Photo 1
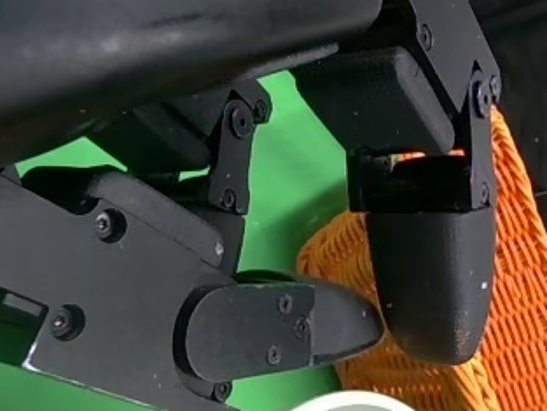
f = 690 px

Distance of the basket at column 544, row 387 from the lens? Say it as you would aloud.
four hundred forty-one millimetres

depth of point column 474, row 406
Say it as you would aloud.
two hundred seventy-eight millimetres

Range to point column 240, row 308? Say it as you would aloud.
one hundred eight millimetres

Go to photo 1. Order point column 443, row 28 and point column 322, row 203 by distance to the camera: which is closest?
point column 443, row 28

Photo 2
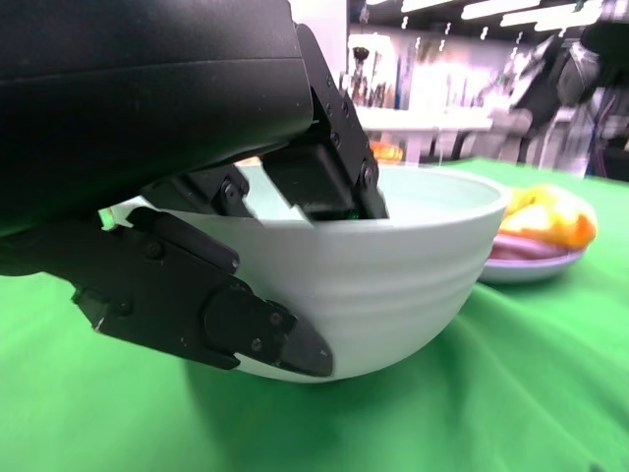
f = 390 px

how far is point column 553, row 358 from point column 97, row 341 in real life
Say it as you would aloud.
two hundred sixty-five millimetres

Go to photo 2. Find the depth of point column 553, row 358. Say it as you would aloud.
two hundred ten millimetres

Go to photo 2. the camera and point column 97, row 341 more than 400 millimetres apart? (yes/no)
no

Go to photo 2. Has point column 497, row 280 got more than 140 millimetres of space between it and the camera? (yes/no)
yes

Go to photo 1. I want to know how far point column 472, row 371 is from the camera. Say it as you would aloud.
two hundred eighty millimetres

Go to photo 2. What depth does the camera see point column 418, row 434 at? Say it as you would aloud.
one hundred seventy-one millimetres

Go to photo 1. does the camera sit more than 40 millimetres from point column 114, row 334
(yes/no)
yes

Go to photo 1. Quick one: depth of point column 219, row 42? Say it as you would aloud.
seventy-one millimetres

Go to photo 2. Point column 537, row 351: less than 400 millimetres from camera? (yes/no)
yes

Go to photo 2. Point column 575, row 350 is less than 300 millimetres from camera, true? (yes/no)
yes

